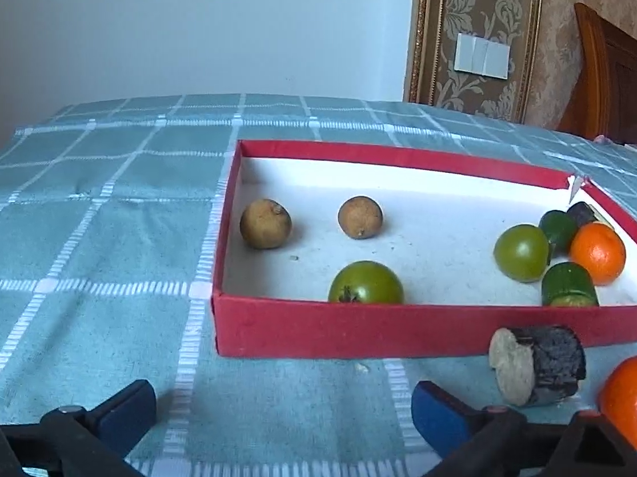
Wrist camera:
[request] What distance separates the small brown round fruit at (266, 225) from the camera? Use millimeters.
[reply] 228
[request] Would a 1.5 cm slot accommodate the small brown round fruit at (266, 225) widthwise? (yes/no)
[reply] no
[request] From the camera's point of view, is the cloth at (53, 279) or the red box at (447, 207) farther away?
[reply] red box
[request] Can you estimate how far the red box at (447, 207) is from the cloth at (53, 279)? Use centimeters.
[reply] 27.2
